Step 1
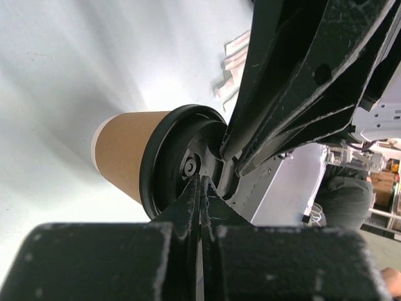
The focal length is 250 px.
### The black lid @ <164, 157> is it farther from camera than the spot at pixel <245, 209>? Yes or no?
no

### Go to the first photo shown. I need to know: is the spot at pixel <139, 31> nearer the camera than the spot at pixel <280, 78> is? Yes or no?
no

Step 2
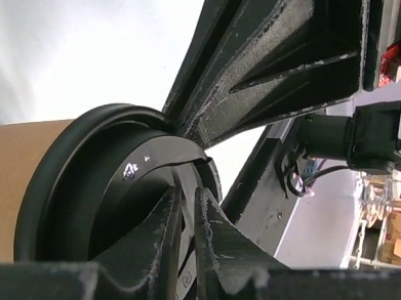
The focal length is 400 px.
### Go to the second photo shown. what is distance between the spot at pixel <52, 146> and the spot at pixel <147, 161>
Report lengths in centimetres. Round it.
about 3cm

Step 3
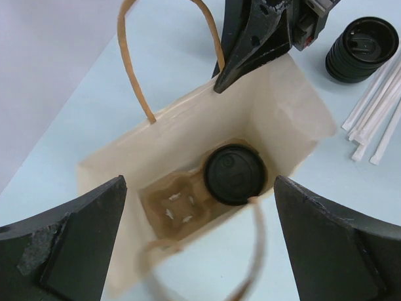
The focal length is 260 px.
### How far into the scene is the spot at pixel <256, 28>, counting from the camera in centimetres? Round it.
about 18cm

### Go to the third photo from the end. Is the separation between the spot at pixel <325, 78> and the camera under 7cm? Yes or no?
no

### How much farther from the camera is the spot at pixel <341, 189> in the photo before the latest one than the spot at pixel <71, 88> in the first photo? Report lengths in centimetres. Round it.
66cm

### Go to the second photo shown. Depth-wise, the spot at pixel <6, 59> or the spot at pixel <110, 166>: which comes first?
the spot at pixel <110, 166>

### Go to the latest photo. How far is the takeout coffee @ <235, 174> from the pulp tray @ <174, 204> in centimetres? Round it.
about 13cm

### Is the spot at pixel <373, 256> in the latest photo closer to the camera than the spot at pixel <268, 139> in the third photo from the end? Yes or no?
yes

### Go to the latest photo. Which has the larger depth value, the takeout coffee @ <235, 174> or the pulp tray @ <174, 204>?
the pulp tray

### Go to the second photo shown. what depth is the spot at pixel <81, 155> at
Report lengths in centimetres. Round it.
about 12cm

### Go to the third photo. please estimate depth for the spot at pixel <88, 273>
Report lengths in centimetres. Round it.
about 10cm

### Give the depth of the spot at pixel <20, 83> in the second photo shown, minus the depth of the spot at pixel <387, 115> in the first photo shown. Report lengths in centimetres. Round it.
-18cm

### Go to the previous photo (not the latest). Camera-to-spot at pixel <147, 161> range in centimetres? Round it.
about 13cm

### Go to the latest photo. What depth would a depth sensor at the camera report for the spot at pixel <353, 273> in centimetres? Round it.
about 7cm

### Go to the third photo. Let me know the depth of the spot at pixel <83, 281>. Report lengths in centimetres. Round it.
about 10cm

